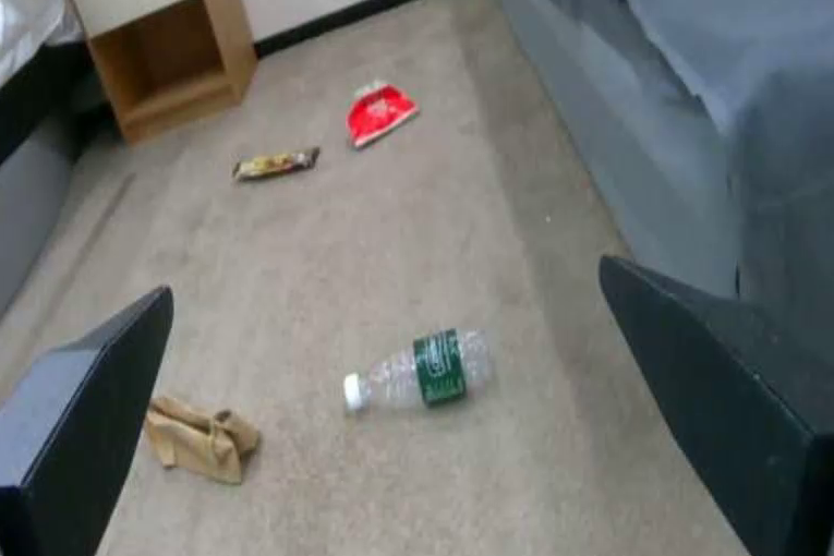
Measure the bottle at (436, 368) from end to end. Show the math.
Physical span ≈ 18.6 cm
Endpoints: (345, 396), (488, 353)
Span in the image = √((488 − 345)² + (396 − 353)²) = 149 px
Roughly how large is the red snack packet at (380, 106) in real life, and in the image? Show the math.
Physical span ≈ 14.1 cm
Endpoints: (349, 125), (402, 93)
Span in the image = √((402 − 349)² + (125 − 93)²) = 62 px
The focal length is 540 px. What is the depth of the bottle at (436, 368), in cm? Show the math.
Depth = focal length × physical span / span in the image = 540 × 18.6 / 149 = 67.4 cm
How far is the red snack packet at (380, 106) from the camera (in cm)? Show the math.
Depth = focal length × physical span / span in the image = 540 × 14.1 / 62 = 122.8 cm
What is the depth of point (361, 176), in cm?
111.5
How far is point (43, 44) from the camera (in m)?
1.483
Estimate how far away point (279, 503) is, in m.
0.631
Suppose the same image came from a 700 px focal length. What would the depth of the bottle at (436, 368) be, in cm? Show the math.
Depth = focal length × physical span / span in the image = 700 × 18.6 / 149 = 87.4 cm
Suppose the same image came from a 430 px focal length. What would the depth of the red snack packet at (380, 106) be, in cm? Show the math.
Depth = focal length × physical span / span in the image = 430 × 14.1 / 62 = 97.8 cm
